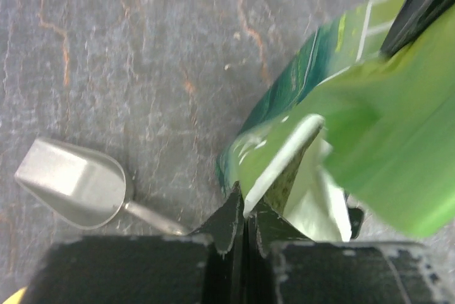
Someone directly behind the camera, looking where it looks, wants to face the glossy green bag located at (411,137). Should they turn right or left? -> Right
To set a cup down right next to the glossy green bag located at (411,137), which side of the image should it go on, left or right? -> Right
